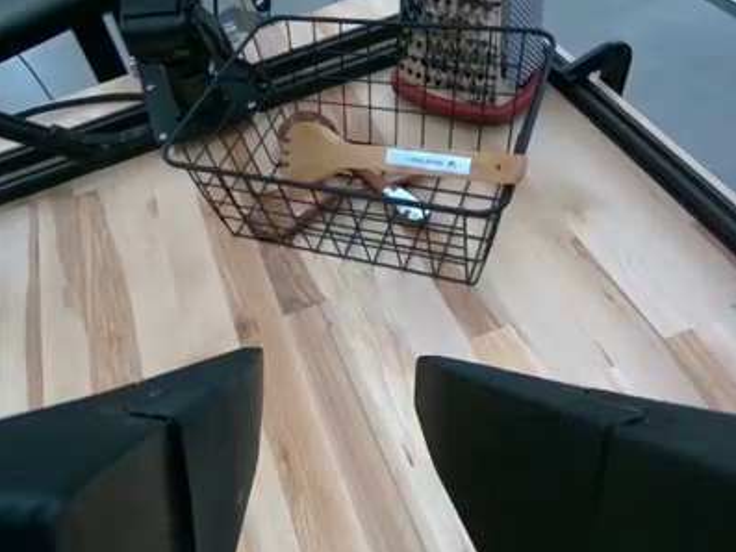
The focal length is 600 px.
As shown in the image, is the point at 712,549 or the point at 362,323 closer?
the point at 712,549

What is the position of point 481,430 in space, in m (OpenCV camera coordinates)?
(0.016, 0.023, 0.092)

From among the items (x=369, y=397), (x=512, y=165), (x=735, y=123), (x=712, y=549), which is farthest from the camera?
(x=735, y=123)

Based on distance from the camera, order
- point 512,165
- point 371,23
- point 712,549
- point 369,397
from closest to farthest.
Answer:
point 712,549 < point 512,165 < point 369,397 < point 371,23

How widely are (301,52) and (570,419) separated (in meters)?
0.727

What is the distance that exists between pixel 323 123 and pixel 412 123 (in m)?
0.097

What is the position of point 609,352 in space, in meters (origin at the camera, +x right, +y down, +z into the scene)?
(0.180, 0.058, 0.481)

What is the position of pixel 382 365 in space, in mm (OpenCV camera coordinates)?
(10, 72, 489)

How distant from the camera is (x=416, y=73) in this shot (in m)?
0.648

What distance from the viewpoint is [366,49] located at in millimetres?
734

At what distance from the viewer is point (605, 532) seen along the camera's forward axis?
6.6 cm

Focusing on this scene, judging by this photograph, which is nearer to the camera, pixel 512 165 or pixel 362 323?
pixel 512 165

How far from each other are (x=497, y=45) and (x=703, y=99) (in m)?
1.755

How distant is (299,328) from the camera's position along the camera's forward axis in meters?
0.518

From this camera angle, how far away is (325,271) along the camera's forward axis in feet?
1.814

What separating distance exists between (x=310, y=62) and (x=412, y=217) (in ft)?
0.925

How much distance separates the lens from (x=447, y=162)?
455mm

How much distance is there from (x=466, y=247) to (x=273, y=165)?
23.4 cm

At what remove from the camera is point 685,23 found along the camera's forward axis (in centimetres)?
228.5

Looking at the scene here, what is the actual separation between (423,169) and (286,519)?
0.912 feet

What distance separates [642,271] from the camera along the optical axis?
1.717 ft

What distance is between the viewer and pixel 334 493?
0.430 metres
